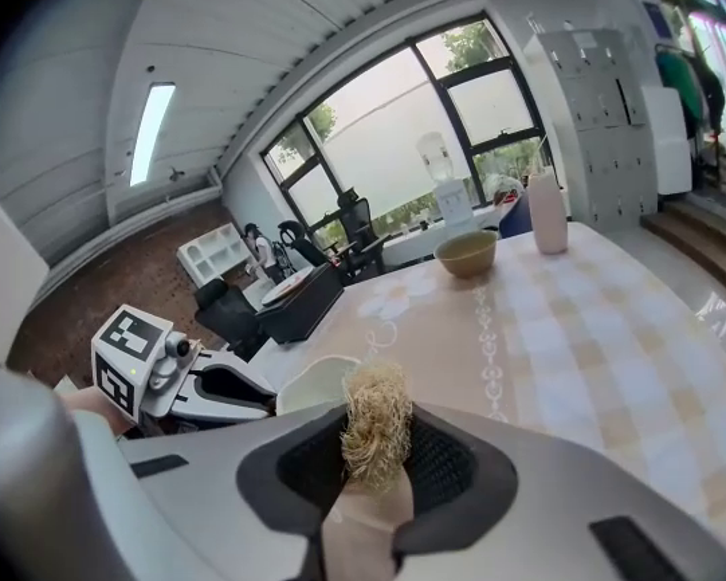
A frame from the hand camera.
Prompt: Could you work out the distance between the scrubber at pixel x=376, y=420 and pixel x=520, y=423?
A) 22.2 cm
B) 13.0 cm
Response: B) 13.0 cm

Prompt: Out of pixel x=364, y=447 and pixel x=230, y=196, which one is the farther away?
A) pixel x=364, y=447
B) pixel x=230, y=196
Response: B) pixel x=230, y=196

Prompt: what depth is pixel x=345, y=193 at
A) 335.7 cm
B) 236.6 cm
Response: B) 236.6 cm

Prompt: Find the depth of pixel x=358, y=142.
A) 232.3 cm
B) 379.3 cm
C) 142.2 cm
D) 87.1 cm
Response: A) 232.3 cm

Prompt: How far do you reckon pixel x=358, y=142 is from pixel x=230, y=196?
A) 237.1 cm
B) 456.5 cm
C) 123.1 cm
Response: A) 237.1 cm

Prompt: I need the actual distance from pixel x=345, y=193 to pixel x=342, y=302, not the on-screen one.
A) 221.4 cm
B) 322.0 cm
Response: A) 221.4 cm

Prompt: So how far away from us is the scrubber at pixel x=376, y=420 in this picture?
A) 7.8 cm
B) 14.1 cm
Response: A) 7.8 cm

